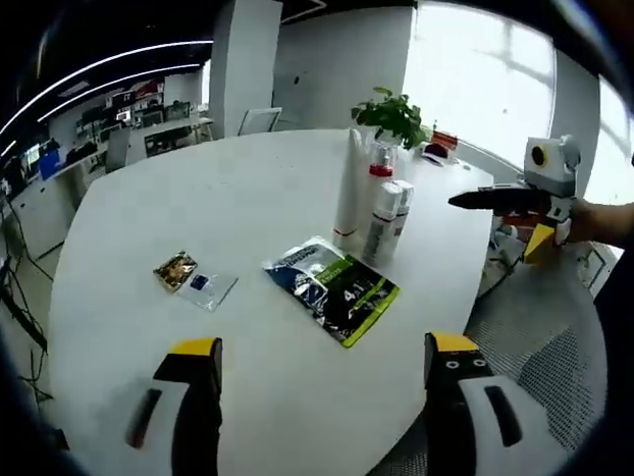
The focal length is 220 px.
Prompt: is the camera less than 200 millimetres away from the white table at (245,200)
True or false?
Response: false

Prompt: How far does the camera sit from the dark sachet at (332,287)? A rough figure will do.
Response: Roughly 272 millimetres.

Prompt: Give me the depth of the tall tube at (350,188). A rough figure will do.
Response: It's roughly 275 millimetres from the lens.

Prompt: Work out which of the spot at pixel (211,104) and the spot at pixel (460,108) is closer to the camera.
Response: Should be the spot at pixel (460,108).

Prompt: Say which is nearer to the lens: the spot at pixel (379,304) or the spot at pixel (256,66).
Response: I'd say the spot at pixel (379,304).

